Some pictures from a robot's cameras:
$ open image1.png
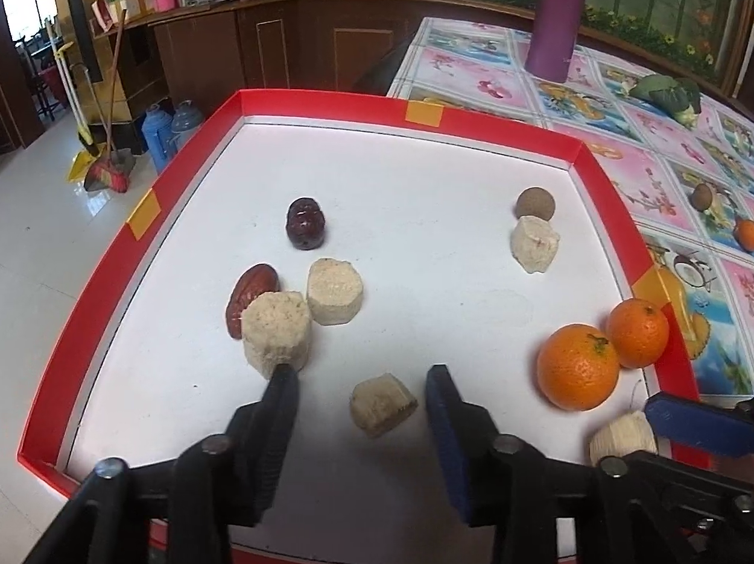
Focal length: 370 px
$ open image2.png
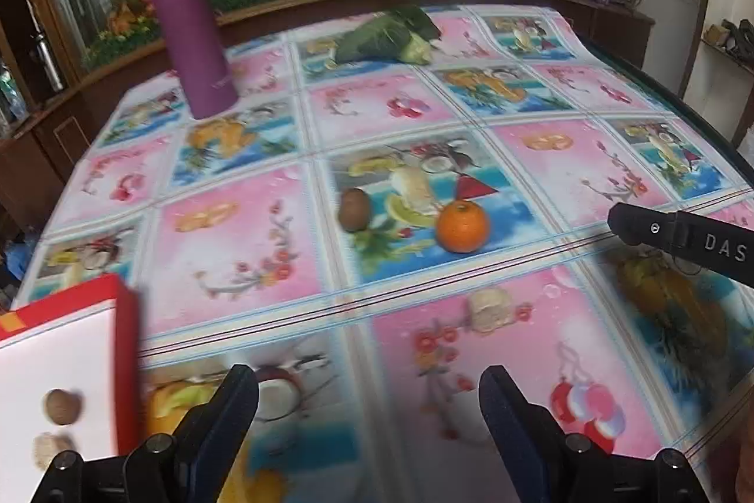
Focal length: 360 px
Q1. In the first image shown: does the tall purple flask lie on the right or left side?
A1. Right.

